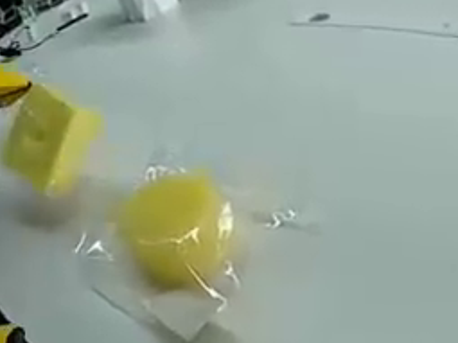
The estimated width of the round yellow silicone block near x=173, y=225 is 7.2 cm.
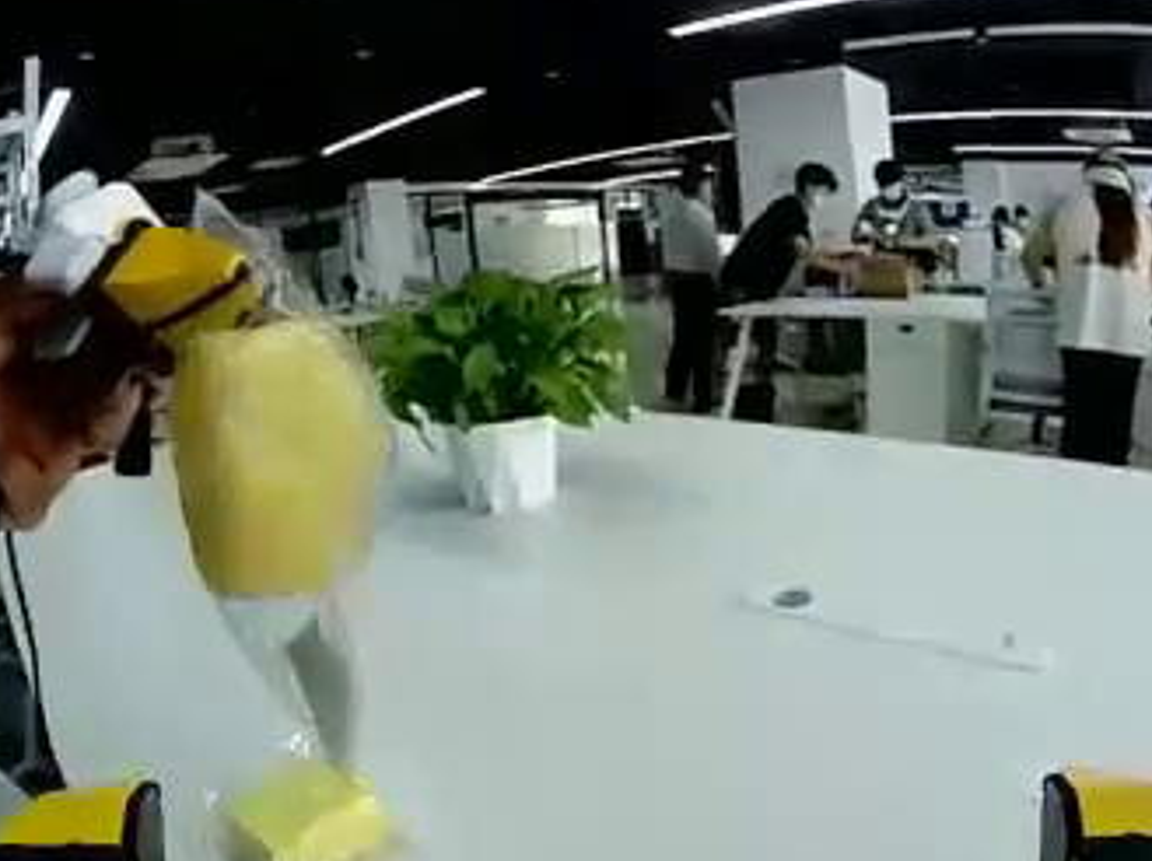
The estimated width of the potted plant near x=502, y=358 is 27.5 cm.
